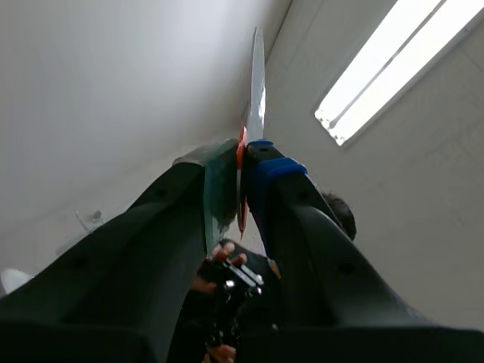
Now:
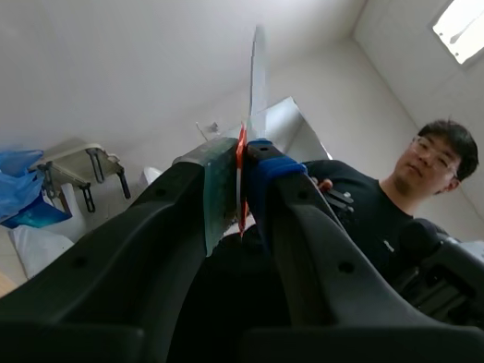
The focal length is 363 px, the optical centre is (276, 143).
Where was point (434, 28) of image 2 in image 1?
[315, 114]
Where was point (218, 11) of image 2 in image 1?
[102, 95]
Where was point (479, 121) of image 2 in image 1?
[362, 197]
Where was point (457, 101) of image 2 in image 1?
[341, 178]
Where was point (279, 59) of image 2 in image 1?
[170, 142]
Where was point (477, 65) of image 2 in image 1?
[354, 147]
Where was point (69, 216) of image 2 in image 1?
out of view
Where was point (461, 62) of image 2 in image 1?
[340, 144]
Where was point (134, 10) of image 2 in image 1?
out of view
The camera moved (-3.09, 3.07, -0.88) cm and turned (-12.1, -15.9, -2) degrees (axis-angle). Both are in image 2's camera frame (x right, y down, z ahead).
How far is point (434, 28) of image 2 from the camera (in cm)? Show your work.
Same point in image 1: (315, 114)
Lens distortion: small
With the camera's turn undone = (315, 114) rotated by (12.1, 15.9, 2) degrees = (430, 32)
Disparity in x = 430 - 434 = -4 px, too small to triangulate
Estimated depth ≈ 189.9 cm
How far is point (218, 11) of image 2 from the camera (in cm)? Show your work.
Same point in image 1: (102, 95)
Lens distortion: small
With the camera's turn undone = (102, 95) rotated by (12.1, 15.9, 2) degrees = (212, 17)
Disparity in x = 212 - 218 = -6 px, too small to triangulate
Estimated depth ≈ 168.0 cm
